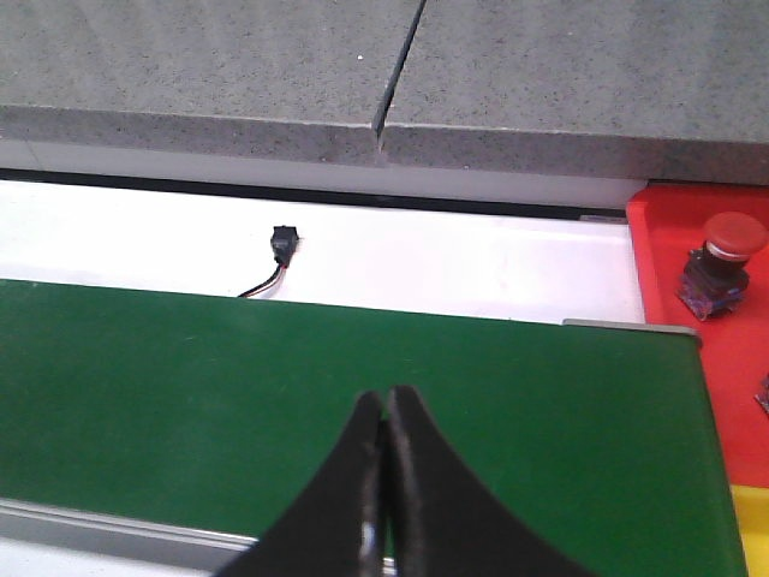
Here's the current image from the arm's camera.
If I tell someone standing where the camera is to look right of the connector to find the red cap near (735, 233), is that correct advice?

yes

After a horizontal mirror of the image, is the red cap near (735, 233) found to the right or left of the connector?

left

